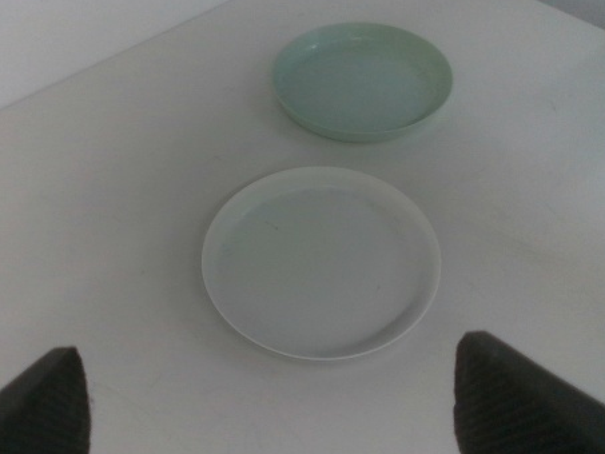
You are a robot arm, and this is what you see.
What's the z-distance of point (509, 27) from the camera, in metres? Estimated at 0.78 m.
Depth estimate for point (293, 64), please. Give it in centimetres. Somewhere near 72 cm.
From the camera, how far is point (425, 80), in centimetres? Approximately 69 cm.
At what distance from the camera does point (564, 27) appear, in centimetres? That's 77 cm.
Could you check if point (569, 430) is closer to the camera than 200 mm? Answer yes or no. Yes
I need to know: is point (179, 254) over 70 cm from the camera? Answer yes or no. No
